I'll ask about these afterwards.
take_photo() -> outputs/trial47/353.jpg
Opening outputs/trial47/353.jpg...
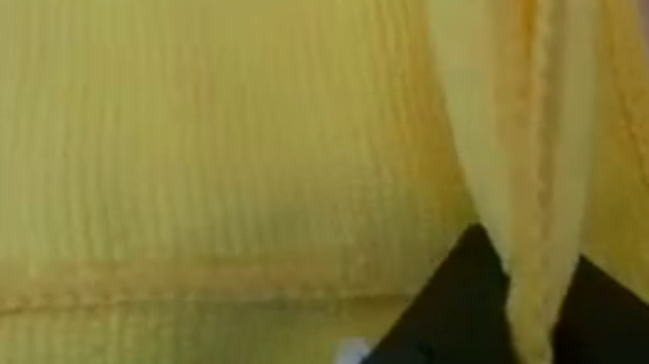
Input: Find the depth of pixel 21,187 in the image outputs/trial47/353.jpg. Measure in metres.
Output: 0.111m, roughly.
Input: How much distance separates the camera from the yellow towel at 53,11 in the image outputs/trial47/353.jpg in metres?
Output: About 0.120m.
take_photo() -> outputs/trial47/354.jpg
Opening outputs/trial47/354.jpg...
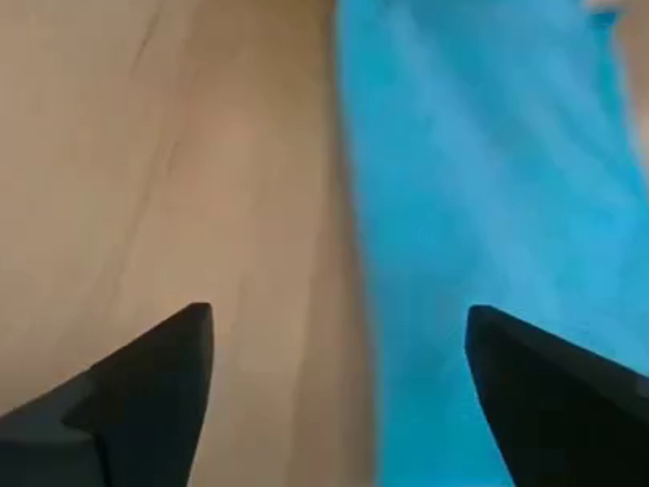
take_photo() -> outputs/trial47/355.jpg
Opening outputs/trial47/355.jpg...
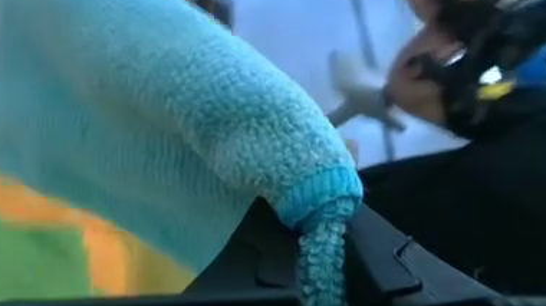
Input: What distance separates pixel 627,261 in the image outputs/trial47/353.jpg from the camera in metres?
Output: 0.102m or so.
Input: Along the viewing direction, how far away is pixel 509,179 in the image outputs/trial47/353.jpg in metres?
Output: It's roughly 0.094m from the lens.
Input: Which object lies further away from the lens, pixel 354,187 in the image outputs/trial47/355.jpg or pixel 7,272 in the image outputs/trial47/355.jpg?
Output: Pixel 7,272 in the image outputs/trial47/355.jpg is deeper.
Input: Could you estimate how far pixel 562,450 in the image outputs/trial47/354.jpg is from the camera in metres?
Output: Estimated at 0.075m.
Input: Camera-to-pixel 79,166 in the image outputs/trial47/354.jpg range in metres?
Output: Somewhere near 0.117m.
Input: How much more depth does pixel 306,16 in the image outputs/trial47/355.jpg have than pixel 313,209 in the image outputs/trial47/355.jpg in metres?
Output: 2.351m more distance.
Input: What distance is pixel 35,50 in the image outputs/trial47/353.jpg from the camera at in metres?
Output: Looks like 0.118m.
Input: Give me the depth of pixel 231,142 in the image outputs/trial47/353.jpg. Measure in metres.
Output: It's 0.112m away.
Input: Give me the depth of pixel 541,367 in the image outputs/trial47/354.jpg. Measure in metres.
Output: It's about 0.080m away.
